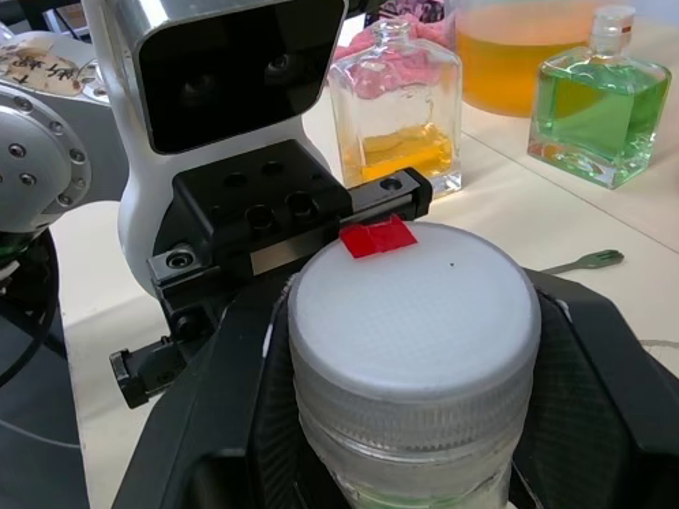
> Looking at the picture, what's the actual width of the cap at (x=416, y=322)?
1.4 inches
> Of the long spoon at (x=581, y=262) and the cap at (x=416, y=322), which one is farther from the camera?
The long spoon
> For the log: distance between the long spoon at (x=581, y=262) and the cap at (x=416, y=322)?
12.7 inches
